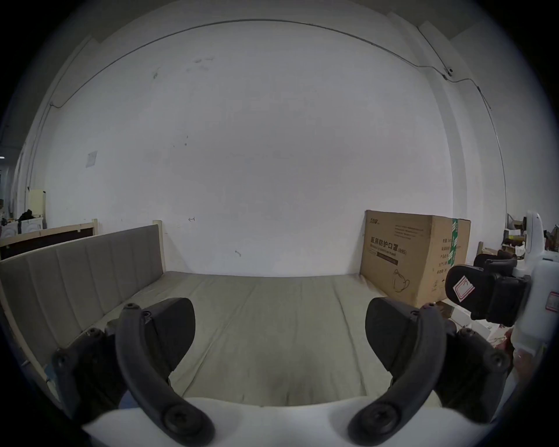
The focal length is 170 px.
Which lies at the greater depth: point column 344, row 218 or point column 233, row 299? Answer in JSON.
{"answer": "point column 344, row 218"}
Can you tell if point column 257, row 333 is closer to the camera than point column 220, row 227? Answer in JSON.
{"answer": true}
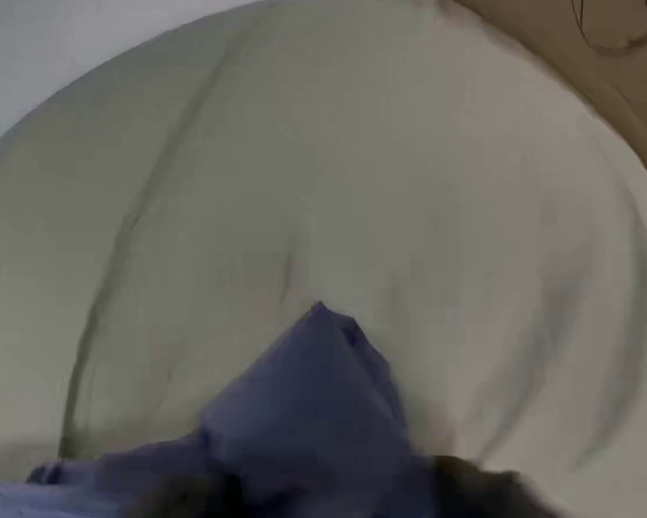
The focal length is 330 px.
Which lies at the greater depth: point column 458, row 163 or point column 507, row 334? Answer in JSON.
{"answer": "point column 458, row 163"}
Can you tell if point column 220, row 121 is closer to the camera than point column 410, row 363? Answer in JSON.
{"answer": false}
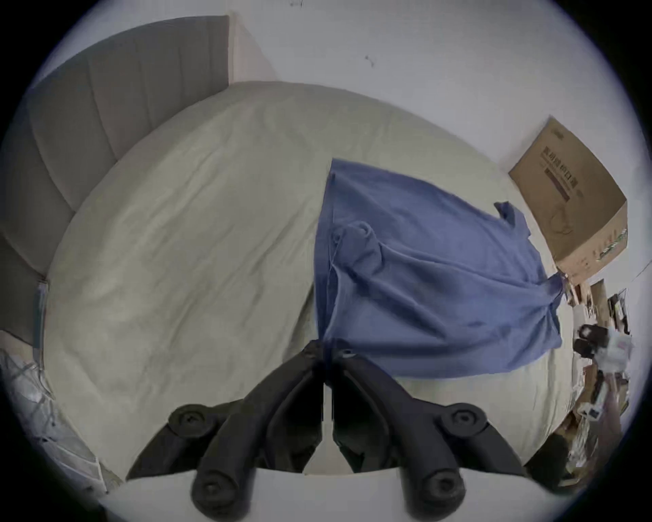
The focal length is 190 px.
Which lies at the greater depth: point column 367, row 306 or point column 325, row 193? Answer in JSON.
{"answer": "point column 325, row 193"}
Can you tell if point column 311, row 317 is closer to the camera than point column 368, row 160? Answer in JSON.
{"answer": true}
